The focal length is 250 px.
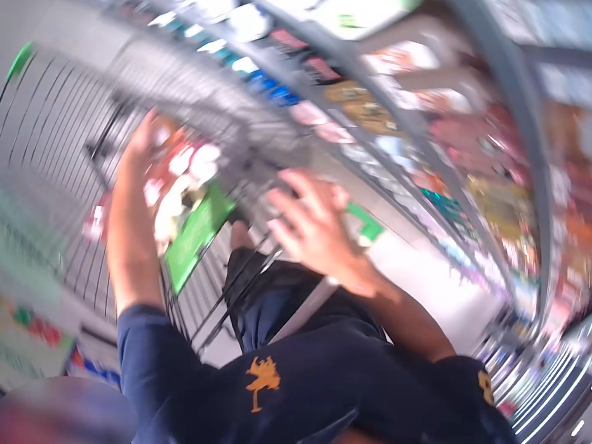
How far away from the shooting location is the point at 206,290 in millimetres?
722

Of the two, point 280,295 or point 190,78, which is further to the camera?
point 190,78

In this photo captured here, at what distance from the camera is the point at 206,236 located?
0.533m

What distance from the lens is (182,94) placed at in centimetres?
94.6

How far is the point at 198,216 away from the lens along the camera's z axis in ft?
1.942

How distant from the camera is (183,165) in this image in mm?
496

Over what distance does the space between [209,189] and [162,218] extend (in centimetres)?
14.8

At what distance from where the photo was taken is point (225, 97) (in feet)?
3.236

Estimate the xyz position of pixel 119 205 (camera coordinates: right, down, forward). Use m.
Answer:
(-0.268, -0.024, 0.317)

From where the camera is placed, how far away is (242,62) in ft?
2.345

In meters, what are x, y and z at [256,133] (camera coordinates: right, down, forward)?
(-0.182, -0.411, 1.119)

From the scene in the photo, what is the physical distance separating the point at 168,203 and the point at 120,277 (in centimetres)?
36.2

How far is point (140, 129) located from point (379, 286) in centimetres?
51.6

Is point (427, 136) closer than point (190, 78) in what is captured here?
Yes

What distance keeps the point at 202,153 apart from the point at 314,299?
1.328ft

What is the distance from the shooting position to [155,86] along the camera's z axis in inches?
34.16

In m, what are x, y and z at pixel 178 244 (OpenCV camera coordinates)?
(-0.301, 0.058, 0.604)

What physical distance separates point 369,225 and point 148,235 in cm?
33.7

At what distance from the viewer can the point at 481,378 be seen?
8.77 inches

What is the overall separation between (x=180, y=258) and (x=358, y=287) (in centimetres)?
42.9
